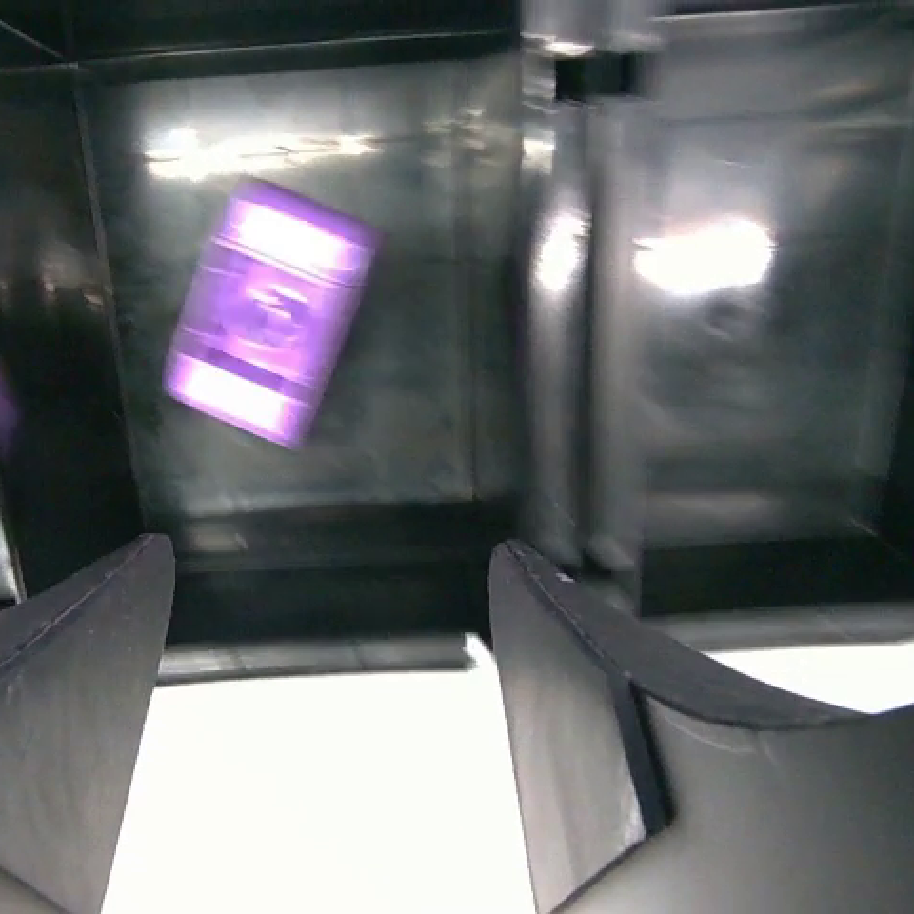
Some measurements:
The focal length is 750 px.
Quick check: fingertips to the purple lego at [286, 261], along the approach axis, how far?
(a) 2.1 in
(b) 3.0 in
(b)
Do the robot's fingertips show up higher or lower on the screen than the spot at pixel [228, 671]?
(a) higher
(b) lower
(a)
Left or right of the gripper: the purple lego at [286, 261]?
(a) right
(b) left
(b)
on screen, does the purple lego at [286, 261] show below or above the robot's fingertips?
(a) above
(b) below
(a)
